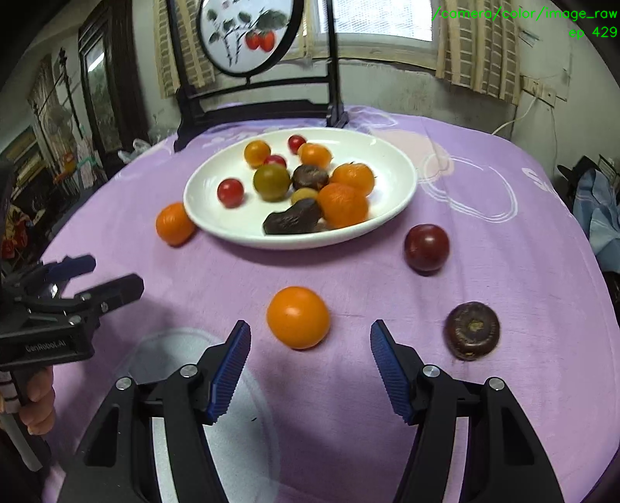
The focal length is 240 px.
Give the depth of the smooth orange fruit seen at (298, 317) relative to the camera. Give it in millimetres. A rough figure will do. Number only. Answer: 133
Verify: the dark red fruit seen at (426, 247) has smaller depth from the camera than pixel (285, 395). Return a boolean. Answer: False
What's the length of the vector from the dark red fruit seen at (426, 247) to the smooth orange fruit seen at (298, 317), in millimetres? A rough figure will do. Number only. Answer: 106
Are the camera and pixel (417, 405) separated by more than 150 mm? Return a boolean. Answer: False
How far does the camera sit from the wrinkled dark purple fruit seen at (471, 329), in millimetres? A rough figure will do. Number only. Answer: 126
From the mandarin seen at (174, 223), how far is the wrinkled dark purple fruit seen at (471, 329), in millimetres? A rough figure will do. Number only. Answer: 265
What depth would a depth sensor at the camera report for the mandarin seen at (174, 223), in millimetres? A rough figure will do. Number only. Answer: 204
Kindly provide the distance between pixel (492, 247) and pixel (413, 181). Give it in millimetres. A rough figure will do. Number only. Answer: 103
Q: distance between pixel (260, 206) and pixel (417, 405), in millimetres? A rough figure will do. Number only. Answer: 225
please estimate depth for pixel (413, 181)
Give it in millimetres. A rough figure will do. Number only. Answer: 207
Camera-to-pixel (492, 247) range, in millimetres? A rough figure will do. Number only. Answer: 183
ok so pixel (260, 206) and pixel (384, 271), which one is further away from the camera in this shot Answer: pixel (260, 206)
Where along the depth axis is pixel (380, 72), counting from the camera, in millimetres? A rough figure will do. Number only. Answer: 705
